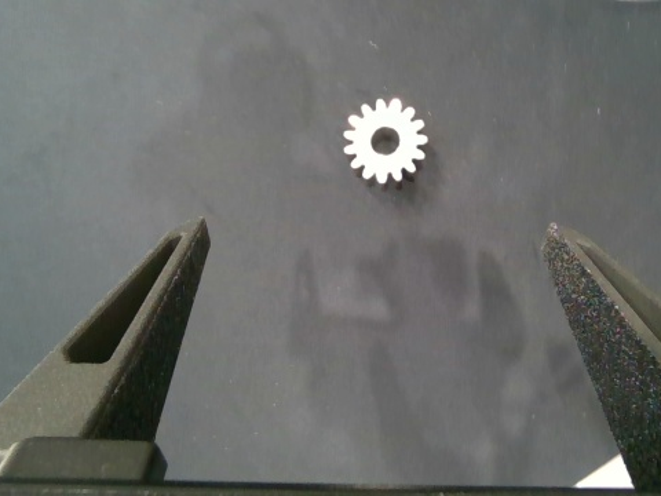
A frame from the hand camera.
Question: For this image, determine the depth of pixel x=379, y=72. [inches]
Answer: 9.8 inches

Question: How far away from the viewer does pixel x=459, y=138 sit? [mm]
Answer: 245 millimeters

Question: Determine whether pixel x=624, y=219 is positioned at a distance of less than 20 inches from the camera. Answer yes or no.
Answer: Yes

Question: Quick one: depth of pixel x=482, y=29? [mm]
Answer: 240 millimeters

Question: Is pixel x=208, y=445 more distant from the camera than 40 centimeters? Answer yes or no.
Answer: No

